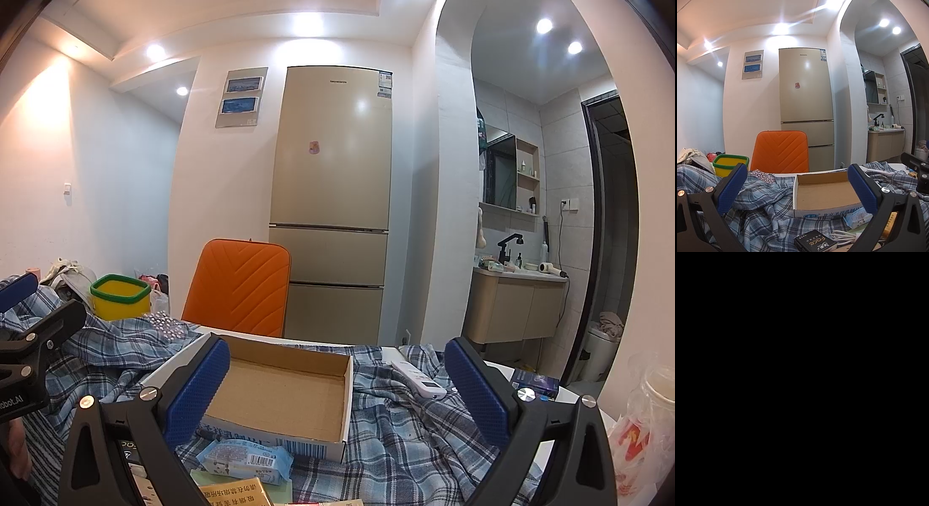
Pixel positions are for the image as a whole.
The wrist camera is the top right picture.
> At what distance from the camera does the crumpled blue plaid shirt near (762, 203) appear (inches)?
9 in
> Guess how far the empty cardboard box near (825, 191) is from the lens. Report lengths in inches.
13 in
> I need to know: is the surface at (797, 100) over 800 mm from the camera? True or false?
true
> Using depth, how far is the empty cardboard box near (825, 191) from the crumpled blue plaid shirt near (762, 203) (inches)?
8 in
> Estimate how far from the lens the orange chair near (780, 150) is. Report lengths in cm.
70 cm
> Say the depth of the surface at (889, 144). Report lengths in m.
1.34 m
